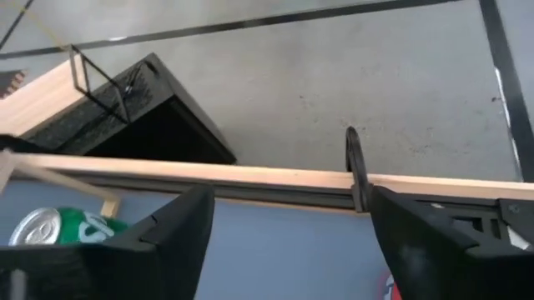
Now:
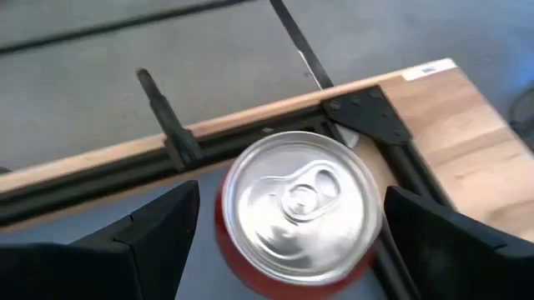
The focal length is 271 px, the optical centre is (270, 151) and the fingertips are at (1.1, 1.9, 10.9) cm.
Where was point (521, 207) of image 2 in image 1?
out of view
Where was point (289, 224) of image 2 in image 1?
out of view
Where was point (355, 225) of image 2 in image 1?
out of view
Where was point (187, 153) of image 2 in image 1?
[366, 202]
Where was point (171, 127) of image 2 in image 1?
[360, 173]
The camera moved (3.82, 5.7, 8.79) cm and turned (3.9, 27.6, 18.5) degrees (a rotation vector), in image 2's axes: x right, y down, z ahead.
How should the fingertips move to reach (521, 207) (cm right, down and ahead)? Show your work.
Match in image 1: out of view, so can't triangulate
Depth by eye ≈ 18.4 cm
Right of the camera ≈ 17.3 cm
Down from the camera ≈ 3.9 cm
From the fingertips = (right, down, depth) - fingertips = (17.3, 3.9, 18.4) - (1.1, 1.9, 10.9) = (16.2, 2.0, 7.5) cm
Would the fingertips close on that exact spot? no
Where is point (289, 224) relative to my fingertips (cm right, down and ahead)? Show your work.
Match in image 1: out of view, so can't triangulate
Depth by eye ≈ 9.9 cm
Right of the camera = (x - centre x) * depth / focal length = (289 - 270) * 9.9 / 271 = 0.7 cm
Down from the camera = (y - centre y) * depth / focal length = (224 - 151) * 9.9 / 271 = 2.7 cm
From the fingertips = (right, down, depth) - fingertips = (0.7, 2.7, 9.9) - (1.1, 1.9, 10.9) = (-0.4, 0.8, -1.0) cm
Would the fingertips close on that exact spot? yes
